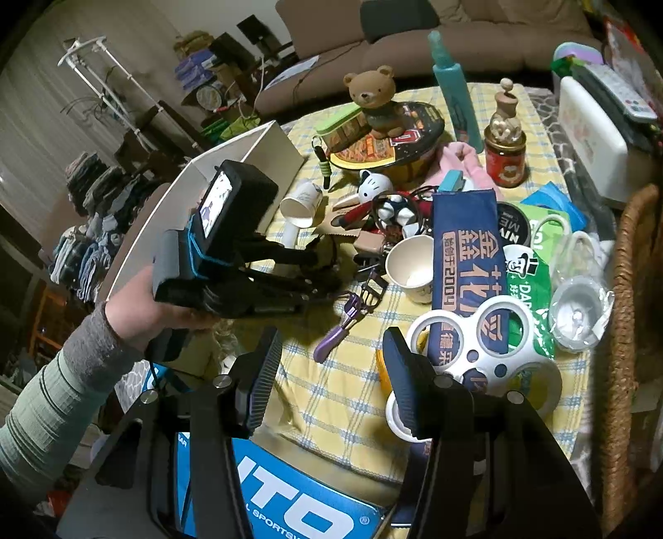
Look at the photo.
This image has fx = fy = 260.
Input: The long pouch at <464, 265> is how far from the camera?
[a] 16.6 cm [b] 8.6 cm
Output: [a] 16.6 cm
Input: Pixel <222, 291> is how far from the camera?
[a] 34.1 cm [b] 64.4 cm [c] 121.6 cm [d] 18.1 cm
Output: [d] 18.1 cm
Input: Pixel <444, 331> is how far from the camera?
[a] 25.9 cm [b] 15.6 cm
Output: [b] 15.6 cm
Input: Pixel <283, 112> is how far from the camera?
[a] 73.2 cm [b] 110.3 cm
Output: [b] 110.3 cm
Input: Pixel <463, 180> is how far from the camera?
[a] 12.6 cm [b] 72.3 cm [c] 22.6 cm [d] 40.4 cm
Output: [c] 22.6 cm
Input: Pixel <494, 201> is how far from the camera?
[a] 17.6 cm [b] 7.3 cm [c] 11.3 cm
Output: [a] 17.6 cm
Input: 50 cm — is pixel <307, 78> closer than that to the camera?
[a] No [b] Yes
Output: [a] No
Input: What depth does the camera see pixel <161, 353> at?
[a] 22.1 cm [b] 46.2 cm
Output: [a] 22.1 cm
